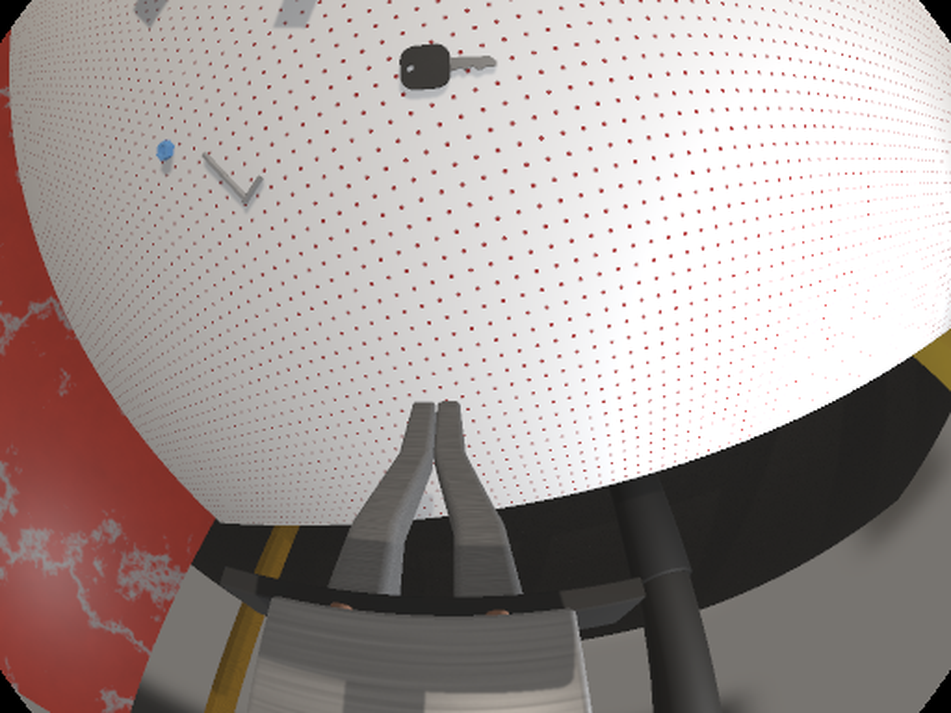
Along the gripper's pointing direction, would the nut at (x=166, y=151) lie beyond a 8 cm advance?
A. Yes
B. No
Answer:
A
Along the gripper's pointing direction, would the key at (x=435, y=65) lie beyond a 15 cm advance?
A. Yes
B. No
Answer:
B
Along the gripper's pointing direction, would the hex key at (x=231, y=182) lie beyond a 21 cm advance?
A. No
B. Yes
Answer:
A
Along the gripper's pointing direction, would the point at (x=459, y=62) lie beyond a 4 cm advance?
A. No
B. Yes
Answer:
B
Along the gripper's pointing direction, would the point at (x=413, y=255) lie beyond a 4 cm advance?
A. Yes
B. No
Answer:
A
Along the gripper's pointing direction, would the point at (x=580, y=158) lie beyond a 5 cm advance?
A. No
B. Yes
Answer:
B
